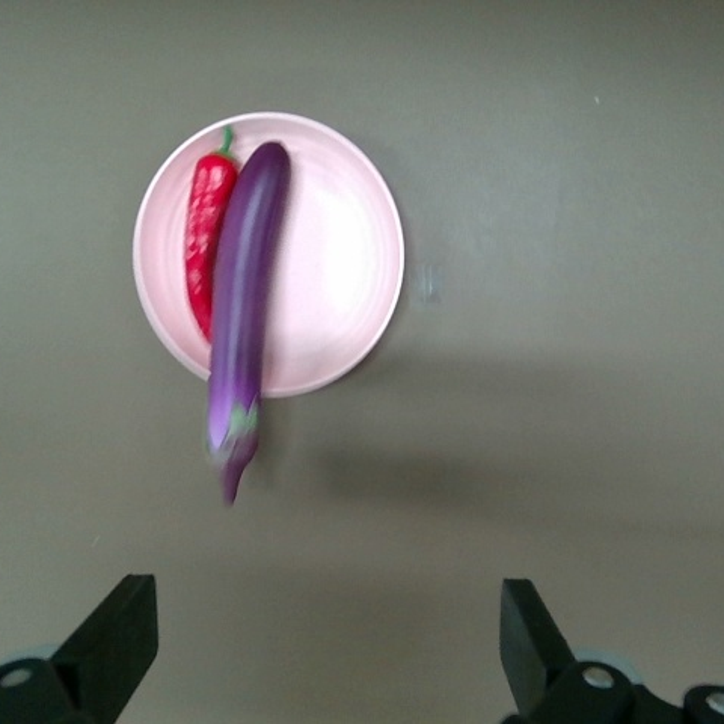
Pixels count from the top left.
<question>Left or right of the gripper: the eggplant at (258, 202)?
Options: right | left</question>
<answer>left</answer>
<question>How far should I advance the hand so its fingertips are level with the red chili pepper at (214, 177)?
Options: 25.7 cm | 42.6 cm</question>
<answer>25.7 cm</answer>
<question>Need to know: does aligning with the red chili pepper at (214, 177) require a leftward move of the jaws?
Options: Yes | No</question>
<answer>Yes</answer>
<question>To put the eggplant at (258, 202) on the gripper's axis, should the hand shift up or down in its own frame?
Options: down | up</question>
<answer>up</answer>
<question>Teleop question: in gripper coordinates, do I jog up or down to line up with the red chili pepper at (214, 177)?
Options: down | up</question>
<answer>up</answer>
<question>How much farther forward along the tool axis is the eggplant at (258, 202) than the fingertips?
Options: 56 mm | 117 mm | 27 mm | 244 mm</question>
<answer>244 mm</answer>
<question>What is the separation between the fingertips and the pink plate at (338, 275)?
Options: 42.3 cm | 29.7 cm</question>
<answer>29.7 cm</answer>
